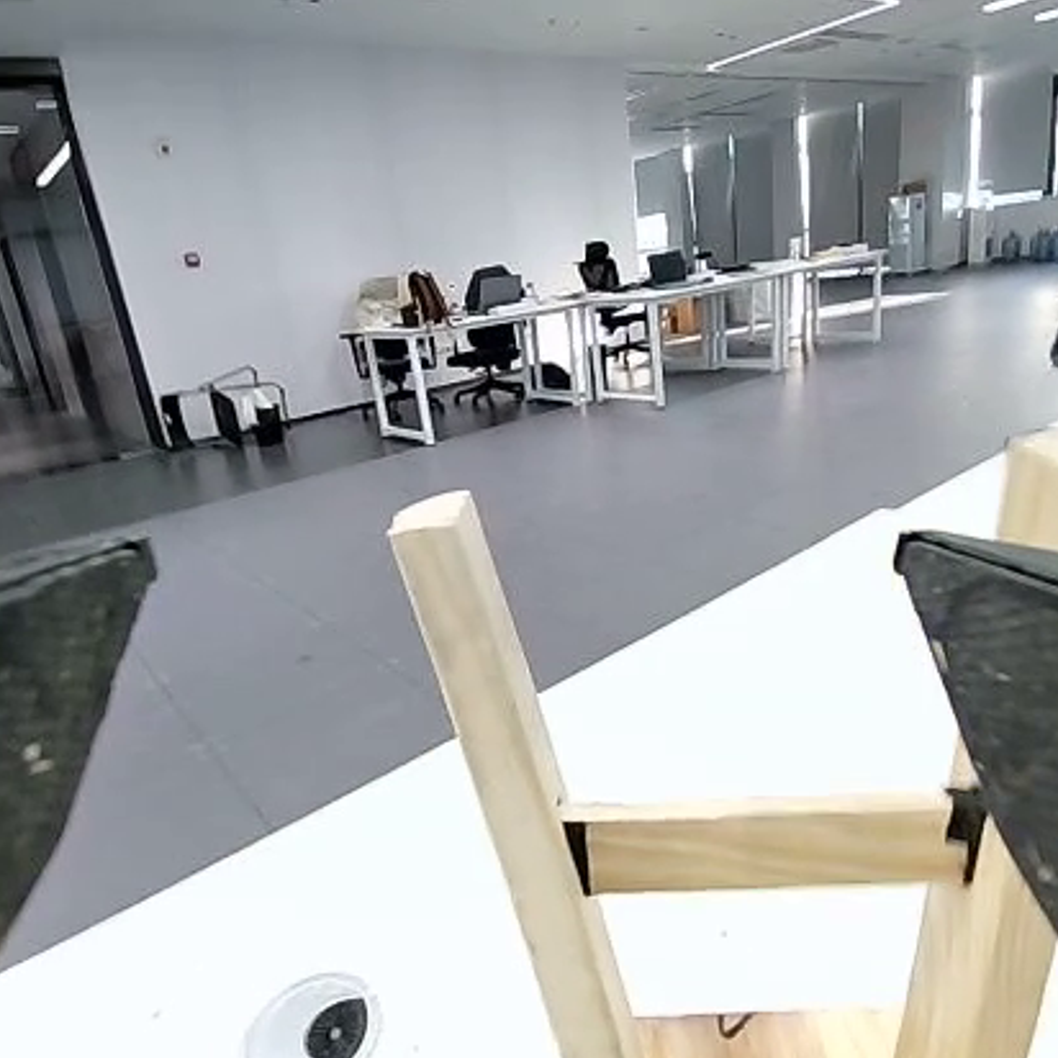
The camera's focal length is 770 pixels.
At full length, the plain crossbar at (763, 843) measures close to 0.090 metres.
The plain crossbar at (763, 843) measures 0.022 metres across.
